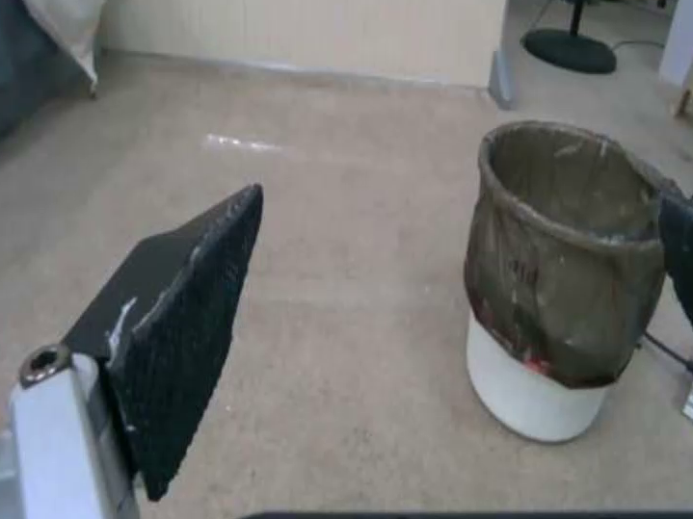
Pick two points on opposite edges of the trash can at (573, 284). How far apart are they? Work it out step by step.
Physical size ≈ 22.6 cm
Edges: (463, 270), (659, 296)
Size in the image = sqrt((659 - 463)^2 + (296 - 270)^2) = 198 px
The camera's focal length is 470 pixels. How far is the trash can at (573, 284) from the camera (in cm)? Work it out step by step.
Depth = focal length * physical size / size in the image = 470 * 22.6 / 198 = 53.6 cm
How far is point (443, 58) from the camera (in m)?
1.565
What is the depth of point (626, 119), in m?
1.610
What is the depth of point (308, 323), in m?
0.715
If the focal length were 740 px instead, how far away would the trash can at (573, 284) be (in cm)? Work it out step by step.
Depth = focal length * physical size / size in the image = 740 * 22.6 / 198 = 84.5 cm
